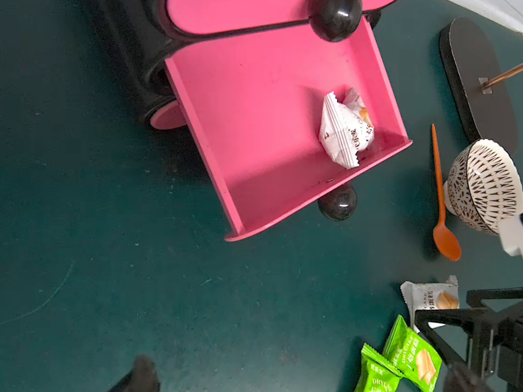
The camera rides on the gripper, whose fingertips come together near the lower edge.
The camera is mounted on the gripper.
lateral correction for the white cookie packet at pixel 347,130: Right
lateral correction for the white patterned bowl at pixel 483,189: Right
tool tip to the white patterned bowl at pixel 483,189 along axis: 13 in
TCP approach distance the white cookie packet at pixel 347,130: 7 in
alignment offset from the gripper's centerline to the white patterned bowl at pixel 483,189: Right by 10 in, down by 4 in
